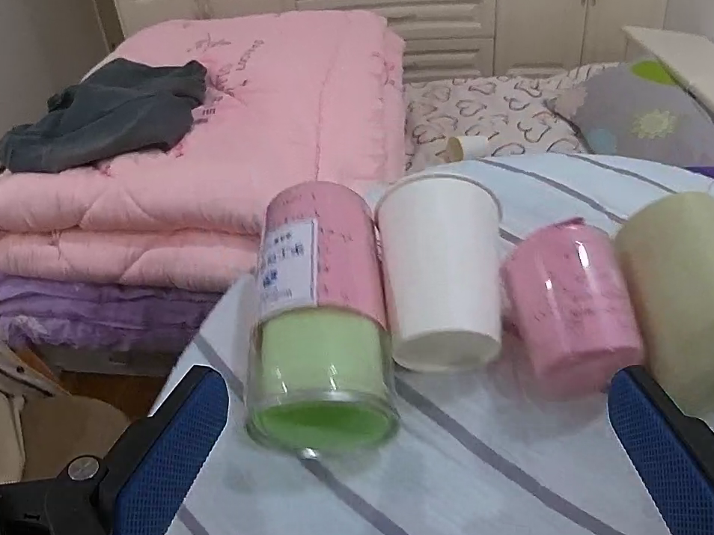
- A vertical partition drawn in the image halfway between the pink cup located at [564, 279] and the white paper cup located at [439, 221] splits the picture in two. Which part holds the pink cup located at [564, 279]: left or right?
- right
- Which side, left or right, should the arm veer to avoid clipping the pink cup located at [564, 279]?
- left
